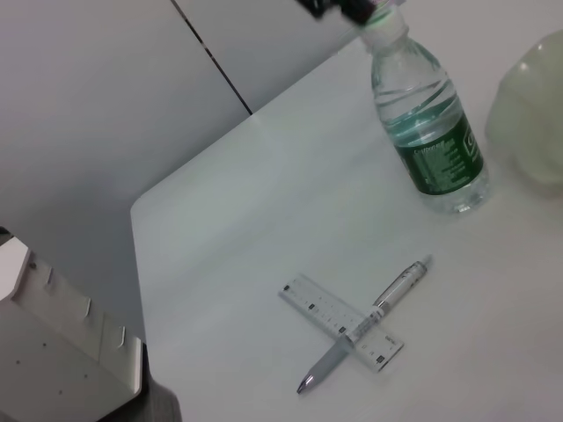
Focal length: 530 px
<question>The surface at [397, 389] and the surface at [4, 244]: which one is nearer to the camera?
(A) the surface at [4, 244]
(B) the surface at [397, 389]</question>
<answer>B</answer>
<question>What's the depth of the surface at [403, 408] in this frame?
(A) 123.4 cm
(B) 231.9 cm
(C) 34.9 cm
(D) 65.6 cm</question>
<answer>C</answer>
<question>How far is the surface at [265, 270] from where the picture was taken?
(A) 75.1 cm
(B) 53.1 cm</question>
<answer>B</answer>
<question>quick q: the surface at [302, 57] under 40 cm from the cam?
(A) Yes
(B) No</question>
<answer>B</answer>
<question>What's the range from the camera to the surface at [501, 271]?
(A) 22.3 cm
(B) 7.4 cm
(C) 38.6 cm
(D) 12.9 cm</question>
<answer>C</answer>
